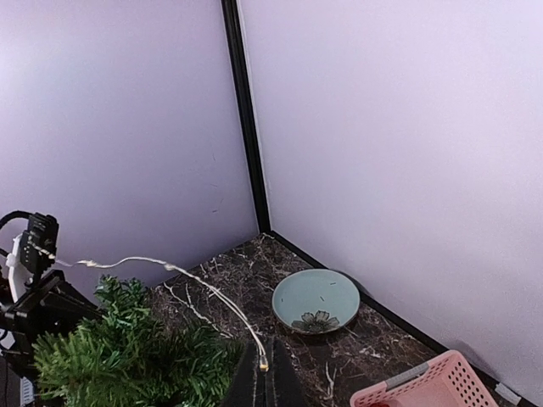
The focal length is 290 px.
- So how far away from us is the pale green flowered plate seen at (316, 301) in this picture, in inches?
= 24.8
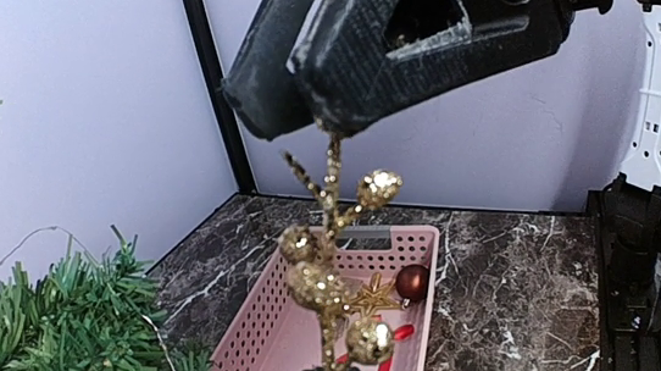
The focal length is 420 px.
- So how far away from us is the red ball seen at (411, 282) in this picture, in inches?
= 19.3
